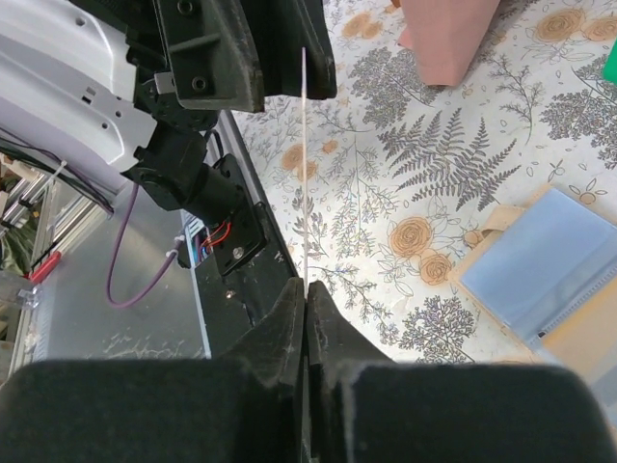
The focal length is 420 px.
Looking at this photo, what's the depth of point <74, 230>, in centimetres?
87.1 centimetres
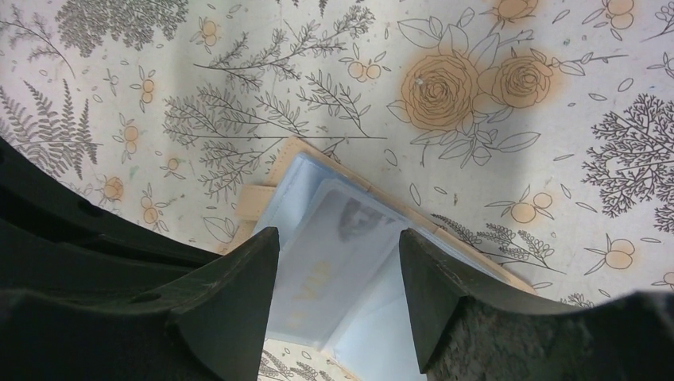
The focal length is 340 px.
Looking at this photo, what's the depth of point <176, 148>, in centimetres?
23.7 centimetres
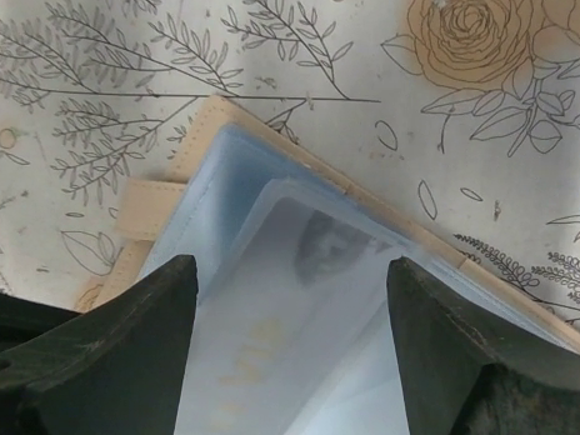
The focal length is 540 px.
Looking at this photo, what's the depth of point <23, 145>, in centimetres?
21.5 centimetres
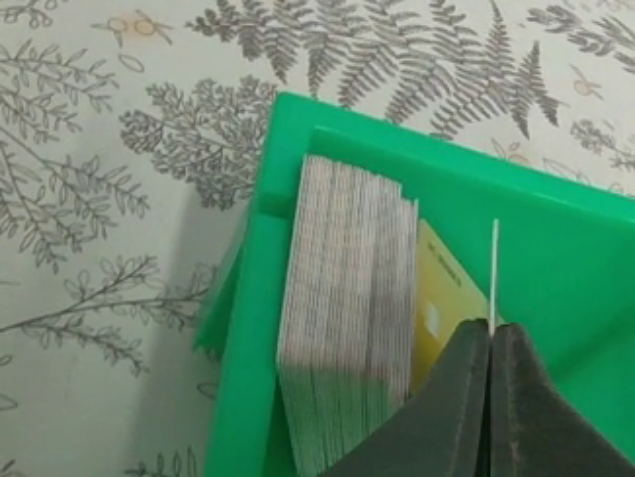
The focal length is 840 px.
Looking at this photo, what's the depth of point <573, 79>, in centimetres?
37.8 centimetres
